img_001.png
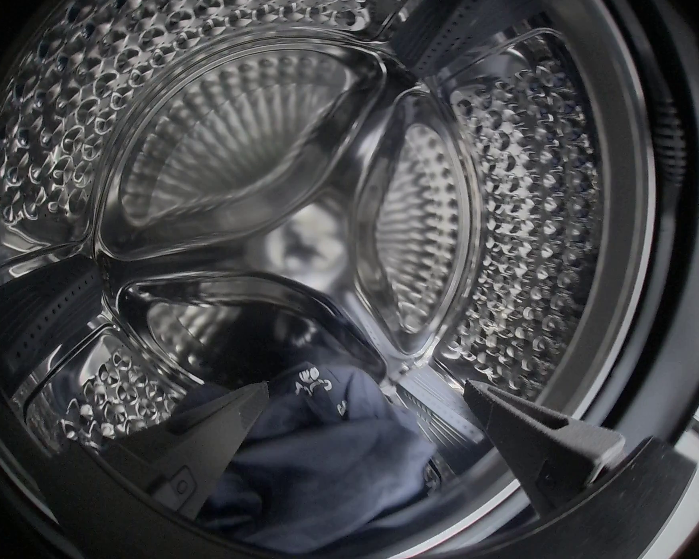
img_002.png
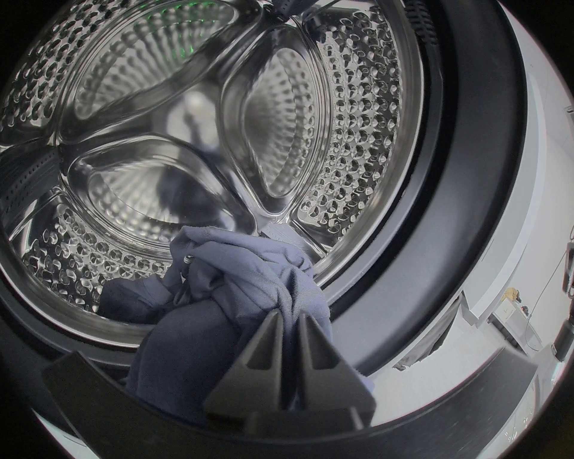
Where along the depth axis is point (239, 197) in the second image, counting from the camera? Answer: Approximately 28.4 centimeters.
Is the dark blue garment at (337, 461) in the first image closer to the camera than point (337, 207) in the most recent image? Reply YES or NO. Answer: YES.
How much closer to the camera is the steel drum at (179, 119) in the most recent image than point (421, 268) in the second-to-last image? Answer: 11.7 centimeters.
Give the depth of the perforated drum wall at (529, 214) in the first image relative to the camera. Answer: Approximately 19.5 centimeters.
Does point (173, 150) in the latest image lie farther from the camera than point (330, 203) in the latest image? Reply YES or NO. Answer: NO.
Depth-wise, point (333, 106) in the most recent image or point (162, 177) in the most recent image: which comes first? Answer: Point (162, 177) in the most recent image.
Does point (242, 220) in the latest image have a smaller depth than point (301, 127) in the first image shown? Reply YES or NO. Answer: NO.
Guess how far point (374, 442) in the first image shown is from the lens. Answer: Approximately 13.4 centimeters.
